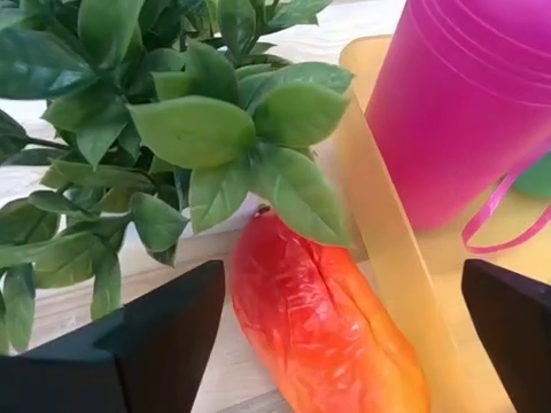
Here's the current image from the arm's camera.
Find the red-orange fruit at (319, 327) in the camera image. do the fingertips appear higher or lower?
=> higher
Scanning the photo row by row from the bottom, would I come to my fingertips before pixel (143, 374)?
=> no
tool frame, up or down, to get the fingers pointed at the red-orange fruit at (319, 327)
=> down
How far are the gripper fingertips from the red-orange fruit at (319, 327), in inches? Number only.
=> 1.3
